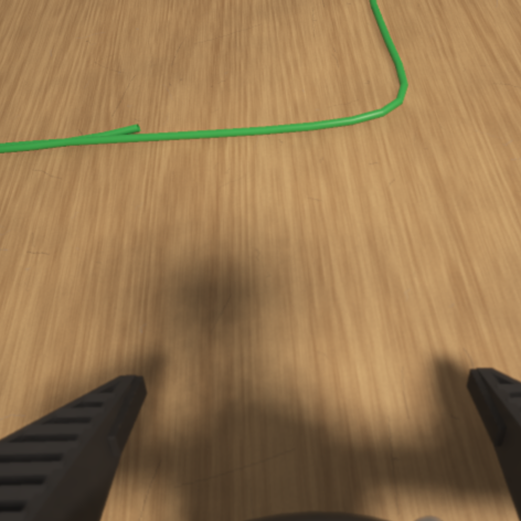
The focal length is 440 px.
Is point 108,176 inside 7cm of the manipulator's finger tips? Yes or no?

no

In the hand cam, gripper up or down to aim squarely at point 11,139?

up

Looking down the gripper's axis, how far ahead of the tips is point 11,139? (Unit: cm) Number only.

14.1

